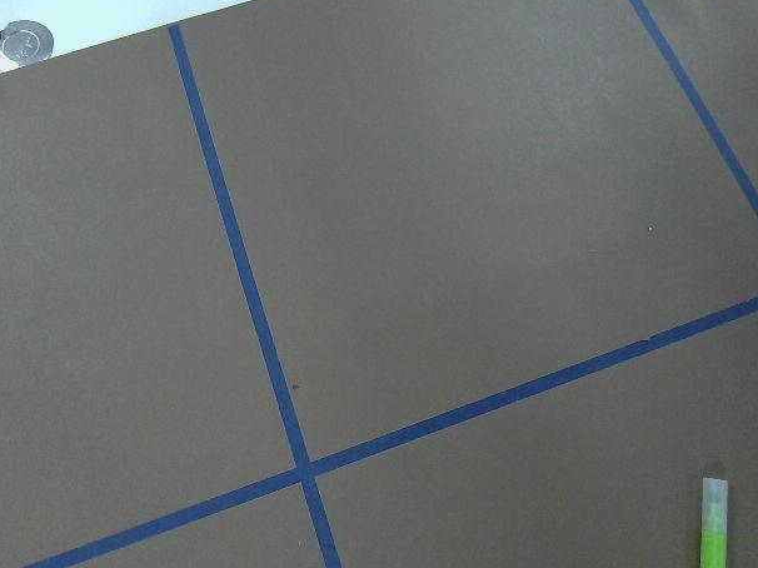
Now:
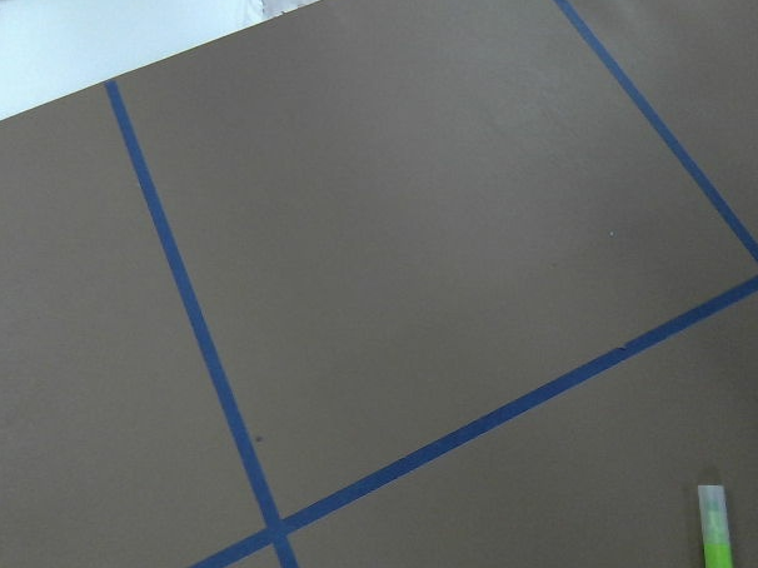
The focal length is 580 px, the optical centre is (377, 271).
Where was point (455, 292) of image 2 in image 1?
[492, 268]
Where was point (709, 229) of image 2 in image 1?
[746, 233]
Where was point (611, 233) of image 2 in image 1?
[649, 227]
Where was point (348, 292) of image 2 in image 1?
[389, 257]
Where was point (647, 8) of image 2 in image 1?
[714, 2]
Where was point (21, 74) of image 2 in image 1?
[80, 6]
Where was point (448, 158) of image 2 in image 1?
[498, 136]
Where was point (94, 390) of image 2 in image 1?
[143, 326]
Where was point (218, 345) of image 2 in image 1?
[262, 296]
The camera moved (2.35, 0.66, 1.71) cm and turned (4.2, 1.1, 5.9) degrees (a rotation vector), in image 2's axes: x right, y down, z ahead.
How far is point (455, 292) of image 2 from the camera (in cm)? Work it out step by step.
Same point in image 1: (492, 268)
Lens distortion: small
With the camera's turn undone = (492, 268) rotated by (-4.2, -1.1, -5.9) degrees = (482, 299)
Disparity in x = 482 - 455 = 27 px
Pixels from centre = 482 - 377 = 105 px
Depth = (focal length * move right - pixels from centre * move ahead) / disparity = (580 * 2.35 - 105 * 1.71) / 27 = (1363 - 179.55) / 27 = 1183.45 / 27 = 43.8 cm
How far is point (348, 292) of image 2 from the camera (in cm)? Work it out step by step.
Same point in image 1: (389, 257)
Lens distortion: small
With the camera's turn undone = (389, 257) rotated by (-4.2, -1.1, -5.9) degrees = (379, 299)
Disparity in x = 379 - 348 = 31 px
Pixels from centre = 379 - 377 = 2 px
Depth = (focal length * move right - pixels from centre * move ahead) / disparity = (580 * 2.35 - 2 * 1.71) / 31 = (1363 - 3.42) / 31 = 1359.58 / 31 = 43.9 cm
